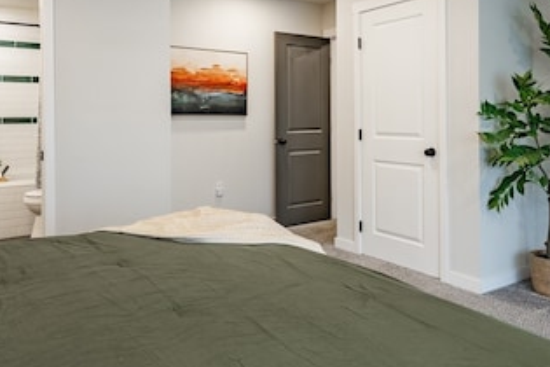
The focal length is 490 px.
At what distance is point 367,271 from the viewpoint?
1632 millimetres

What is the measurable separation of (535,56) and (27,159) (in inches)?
198

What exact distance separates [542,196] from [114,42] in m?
3.35

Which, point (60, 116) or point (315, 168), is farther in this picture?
point (315, 168)

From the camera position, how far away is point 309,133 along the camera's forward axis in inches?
216

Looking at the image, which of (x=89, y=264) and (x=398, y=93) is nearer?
(x=89, y=264)

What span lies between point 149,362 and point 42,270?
80cm

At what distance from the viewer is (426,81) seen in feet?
11.8

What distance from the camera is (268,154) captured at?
531 cm

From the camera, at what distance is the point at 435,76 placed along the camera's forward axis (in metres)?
3.53

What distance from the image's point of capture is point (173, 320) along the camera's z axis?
124 cm

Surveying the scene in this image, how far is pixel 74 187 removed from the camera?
334 cm

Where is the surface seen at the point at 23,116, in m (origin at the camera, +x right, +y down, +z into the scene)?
(-2.76, -0.76, 5.30)

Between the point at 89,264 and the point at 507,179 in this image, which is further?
the point at 507,179

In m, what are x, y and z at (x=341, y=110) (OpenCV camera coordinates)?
(0.60, -0.67, 4.38)

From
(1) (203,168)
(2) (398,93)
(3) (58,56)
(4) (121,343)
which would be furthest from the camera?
(1) (203,168)

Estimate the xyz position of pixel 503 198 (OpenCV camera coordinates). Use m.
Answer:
(1.49, 0.08, 3.24)

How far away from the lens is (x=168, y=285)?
58.7 inches

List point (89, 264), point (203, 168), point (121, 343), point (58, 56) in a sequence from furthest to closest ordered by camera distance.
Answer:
point (203, 168) > point (58, 56) > point (89, 264) > point (121, 343)

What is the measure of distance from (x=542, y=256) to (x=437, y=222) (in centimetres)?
69

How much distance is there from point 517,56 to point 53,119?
129 inches

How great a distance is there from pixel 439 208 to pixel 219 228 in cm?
206

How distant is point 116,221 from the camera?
3.53m
